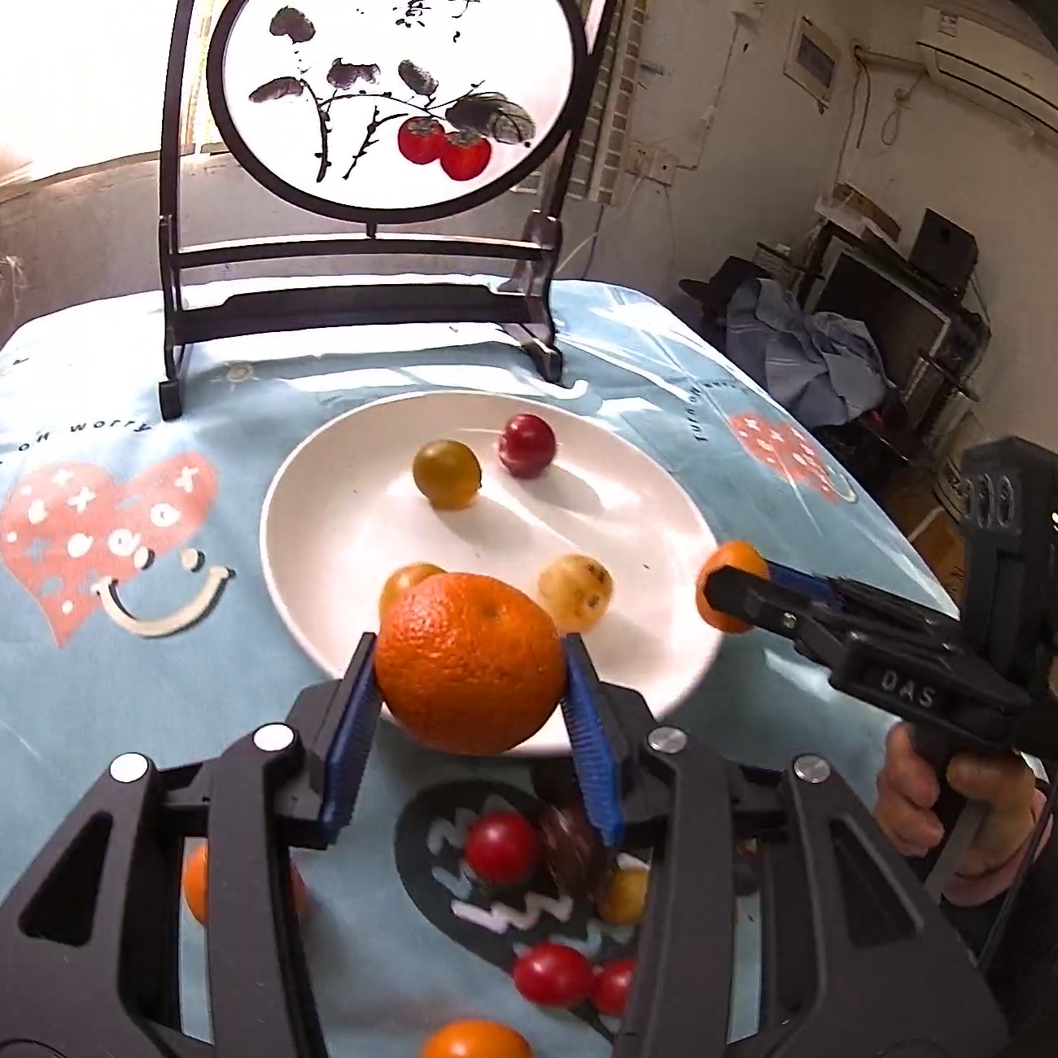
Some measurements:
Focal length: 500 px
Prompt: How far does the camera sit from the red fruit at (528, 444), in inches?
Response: 12.5 in from the camera.

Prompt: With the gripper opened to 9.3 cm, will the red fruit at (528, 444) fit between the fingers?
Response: Yes

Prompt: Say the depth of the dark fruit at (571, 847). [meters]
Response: The camera is 0.150 m from the dark fruit at (571, 847).

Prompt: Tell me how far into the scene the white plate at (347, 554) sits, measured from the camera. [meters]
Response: Its depth is about 0.263 m.

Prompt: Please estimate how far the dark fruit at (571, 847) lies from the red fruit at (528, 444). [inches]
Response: 9.3 in or so.

